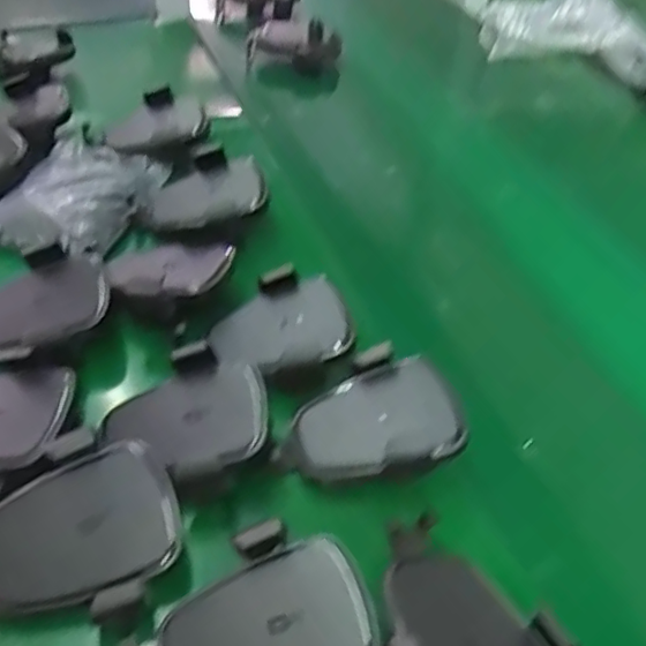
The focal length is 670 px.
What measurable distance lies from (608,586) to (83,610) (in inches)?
16.81

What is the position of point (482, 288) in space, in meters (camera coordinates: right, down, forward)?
(0.134, -0.029, 0.567)

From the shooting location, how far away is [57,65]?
2.418 feet

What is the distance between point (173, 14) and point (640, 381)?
30.03 inches

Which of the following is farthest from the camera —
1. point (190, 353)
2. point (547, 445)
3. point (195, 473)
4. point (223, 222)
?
point (547, 445)

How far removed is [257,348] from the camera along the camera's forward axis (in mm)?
441

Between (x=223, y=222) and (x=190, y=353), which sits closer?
(x=190, y=353)

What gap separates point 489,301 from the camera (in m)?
0.567

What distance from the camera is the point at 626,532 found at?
0.566 m

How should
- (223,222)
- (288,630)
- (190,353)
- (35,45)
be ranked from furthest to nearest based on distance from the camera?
1. (35,45)
2. (223,222)
3. (190,353)
4. (288,630)

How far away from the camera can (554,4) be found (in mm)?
880

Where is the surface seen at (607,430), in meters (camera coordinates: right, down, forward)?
(0.239, 0.091, 0.573)

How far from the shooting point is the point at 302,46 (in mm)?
836

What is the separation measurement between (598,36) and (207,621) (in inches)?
32.55

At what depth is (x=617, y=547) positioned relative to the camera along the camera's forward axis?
0.567 meters

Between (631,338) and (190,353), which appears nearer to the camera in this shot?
(190,353)

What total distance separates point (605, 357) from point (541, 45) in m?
0.520

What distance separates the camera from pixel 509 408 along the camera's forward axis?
1.913ft

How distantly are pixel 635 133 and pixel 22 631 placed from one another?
28.78 inches

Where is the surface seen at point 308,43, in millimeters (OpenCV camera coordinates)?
(-18, -350, 841)

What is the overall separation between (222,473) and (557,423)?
0.325 meters

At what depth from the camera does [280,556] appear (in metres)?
0.342

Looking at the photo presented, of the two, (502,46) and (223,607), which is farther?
(502,46)
